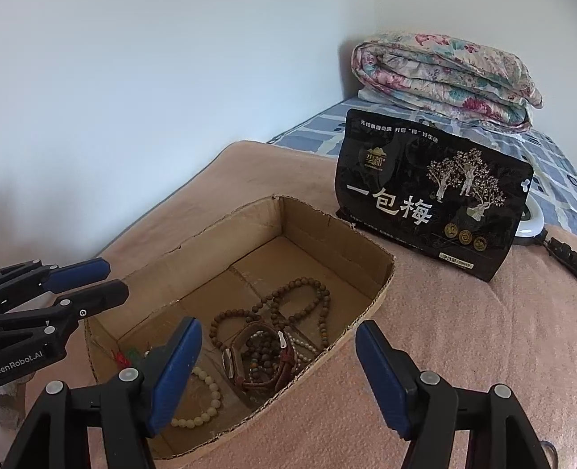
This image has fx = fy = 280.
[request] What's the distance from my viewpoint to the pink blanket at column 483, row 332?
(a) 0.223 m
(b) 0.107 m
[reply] a
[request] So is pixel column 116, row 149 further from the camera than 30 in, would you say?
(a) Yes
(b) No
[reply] b
